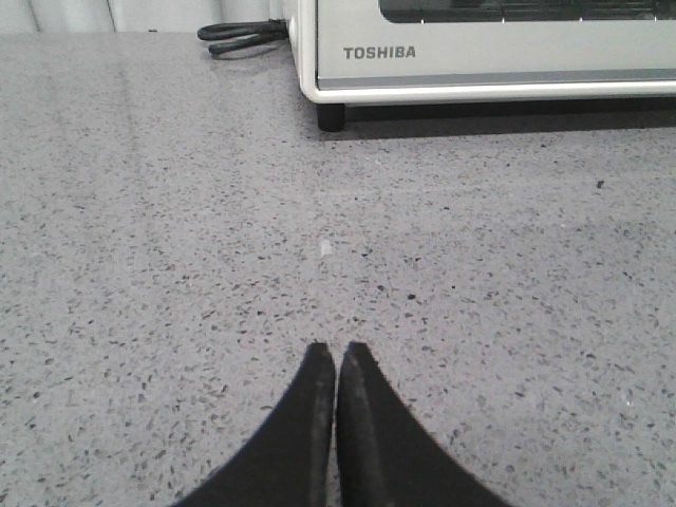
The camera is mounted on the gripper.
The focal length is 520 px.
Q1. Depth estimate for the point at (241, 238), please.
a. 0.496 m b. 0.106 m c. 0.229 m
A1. c

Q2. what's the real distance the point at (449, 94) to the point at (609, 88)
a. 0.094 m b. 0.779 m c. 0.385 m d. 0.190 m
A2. a

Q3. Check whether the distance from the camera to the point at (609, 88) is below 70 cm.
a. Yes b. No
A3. a

